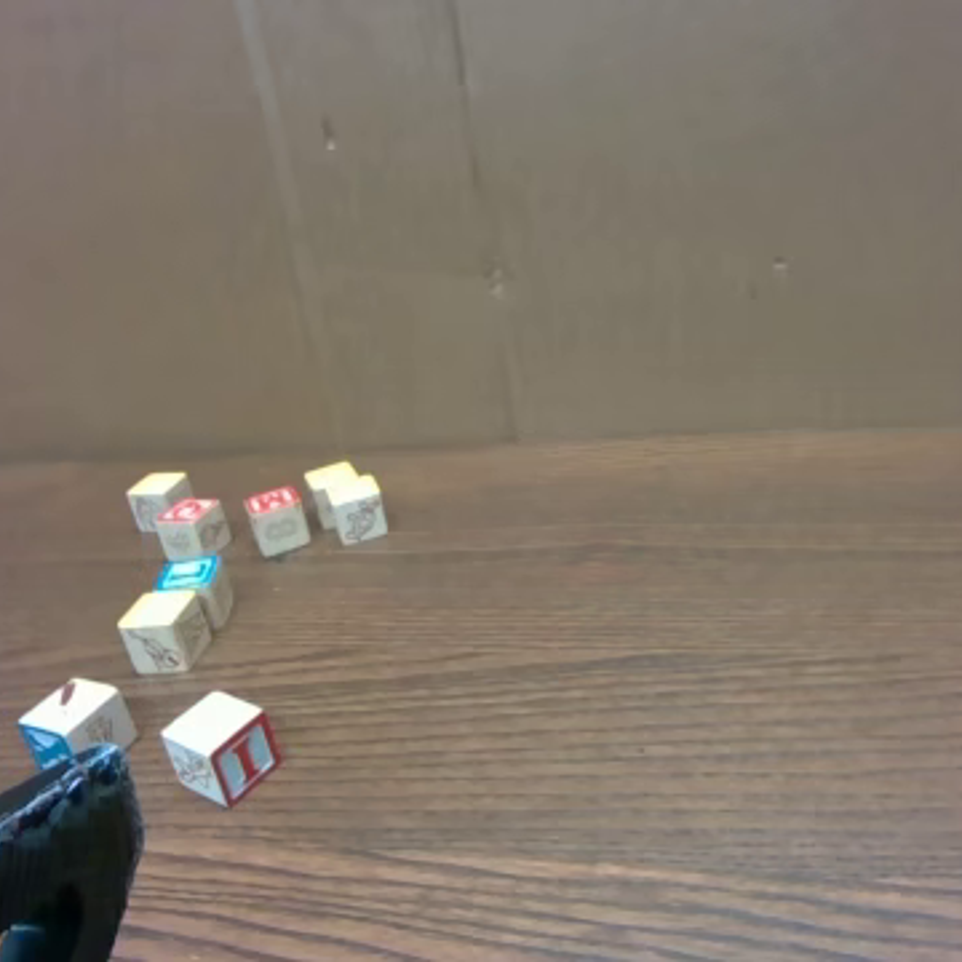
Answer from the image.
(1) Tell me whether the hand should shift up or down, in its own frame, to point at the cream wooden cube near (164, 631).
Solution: down
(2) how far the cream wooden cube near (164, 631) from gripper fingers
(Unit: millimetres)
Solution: 388 mm
